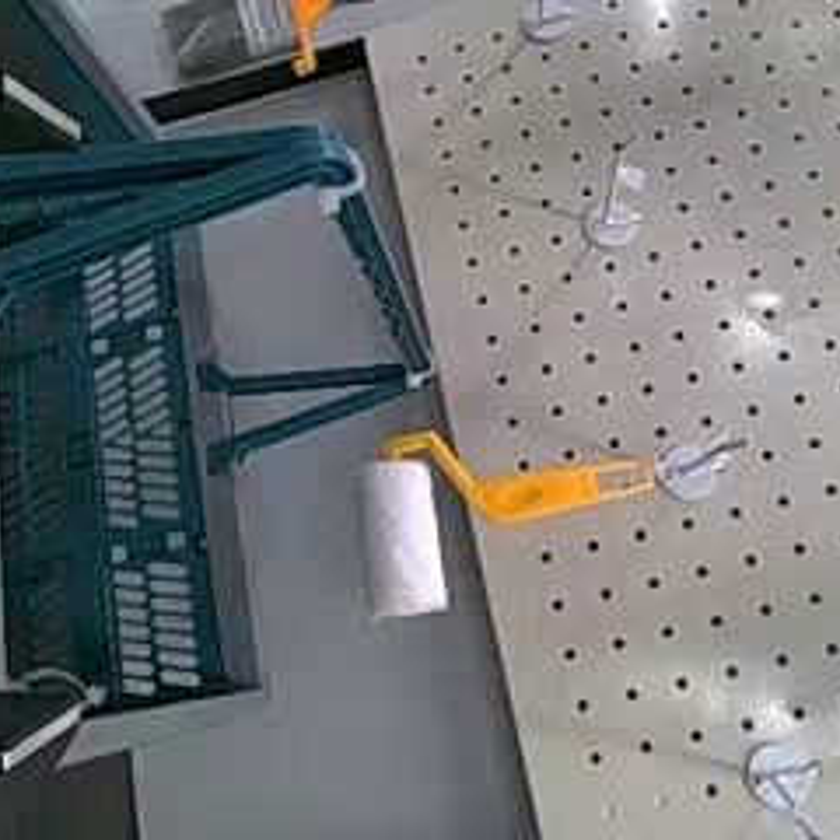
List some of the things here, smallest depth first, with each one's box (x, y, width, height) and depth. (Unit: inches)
- yellow paint roller: [357, 430, 297, 190]; 15.4 in
- white pegboard hook: [746, 742, 76, 98]; 16.2 in
- white pegboard hook: [654, 434, 95, 66]; 18.0 in
- white pegboard hook: [581, 130, 67, 118]; 20.0 in

